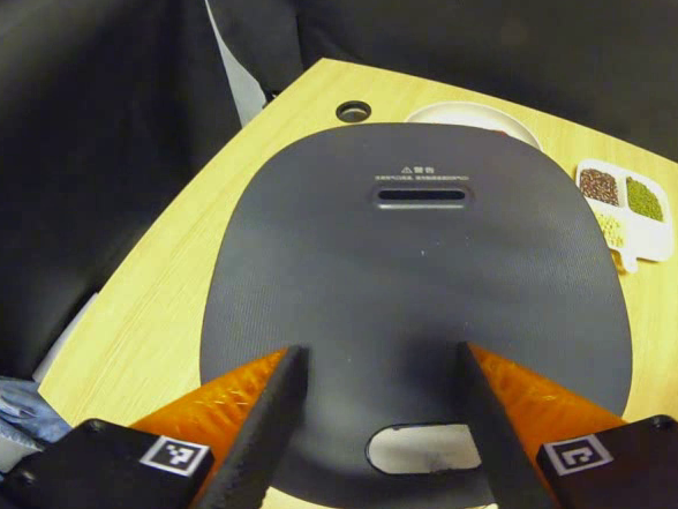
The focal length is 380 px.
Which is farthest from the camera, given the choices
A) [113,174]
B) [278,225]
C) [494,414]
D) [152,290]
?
[113,174]

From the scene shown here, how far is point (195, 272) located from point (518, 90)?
599 millimetres

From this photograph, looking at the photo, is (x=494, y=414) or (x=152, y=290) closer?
(x=494, y=414)

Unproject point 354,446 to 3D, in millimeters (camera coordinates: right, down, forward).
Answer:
(4, 85, 126)

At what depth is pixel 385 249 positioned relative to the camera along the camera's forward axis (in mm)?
173

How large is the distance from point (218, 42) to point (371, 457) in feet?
3.571

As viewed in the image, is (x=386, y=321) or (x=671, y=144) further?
(x=671, y=144)

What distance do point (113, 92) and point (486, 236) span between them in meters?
0.821

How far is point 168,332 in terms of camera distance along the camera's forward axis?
0.367 metres

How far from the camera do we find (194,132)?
943 mm

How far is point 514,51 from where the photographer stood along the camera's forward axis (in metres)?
0.456

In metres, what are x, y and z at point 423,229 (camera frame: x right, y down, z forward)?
(0.042, -0.014, 0.178)

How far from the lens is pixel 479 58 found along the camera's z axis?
50.7cm

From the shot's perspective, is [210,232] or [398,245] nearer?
[398,245]

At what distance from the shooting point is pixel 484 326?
0.489 feet

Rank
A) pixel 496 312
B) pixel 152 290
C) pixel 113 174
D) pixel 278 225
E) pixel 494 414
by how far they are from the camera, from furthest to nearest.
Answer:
pixel 113 174, pixel 152 290, pixel 278 225, pixel 496 312, pixel 494 414

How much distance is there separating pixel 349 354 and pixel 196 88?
986mm

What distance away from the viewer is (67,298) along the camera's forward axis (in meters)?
0.724

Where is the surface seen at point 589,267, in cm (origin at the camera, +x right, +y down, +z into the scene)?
(12.6, 1.2, 15.7)

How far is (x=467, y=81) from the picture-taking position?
0.566 metres

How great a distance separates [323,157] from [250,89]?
3.263 feet

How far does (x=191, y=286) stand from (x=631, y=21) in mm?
703

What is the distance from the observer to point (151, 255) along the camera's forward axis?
0.424 meters
